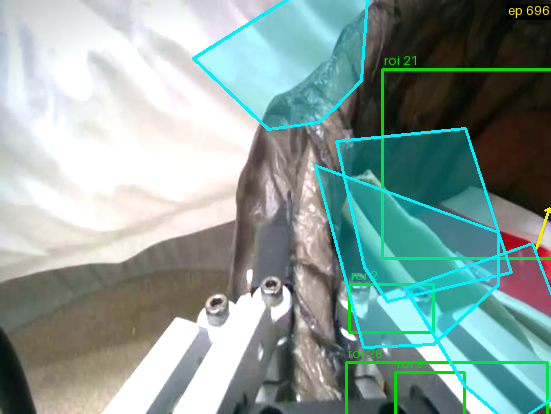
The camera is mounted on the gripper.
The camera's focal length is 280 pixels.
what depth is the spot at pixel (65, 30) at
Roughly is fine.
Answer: 24 centimeters.
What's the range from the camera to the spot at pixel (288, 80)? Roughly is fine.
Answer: 28 centimeters.
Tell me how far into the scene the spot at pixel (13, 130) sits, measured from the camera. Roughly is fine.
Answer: 27 centimeters.
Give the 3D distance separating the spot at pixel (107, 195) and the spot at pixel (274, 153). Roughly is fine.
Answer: 25 centimeters.
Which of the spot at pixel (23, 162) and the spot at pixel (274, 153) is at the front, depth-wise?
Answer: The spot at pixel (274, 153).
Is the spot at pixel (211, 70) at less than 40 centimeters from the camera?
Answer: Yes.
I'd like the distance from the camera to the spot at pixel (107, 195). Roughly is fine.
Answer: 30 centimeters.
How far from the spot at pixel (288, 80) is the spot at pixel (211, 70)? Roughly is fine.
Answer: 8 centimeters.
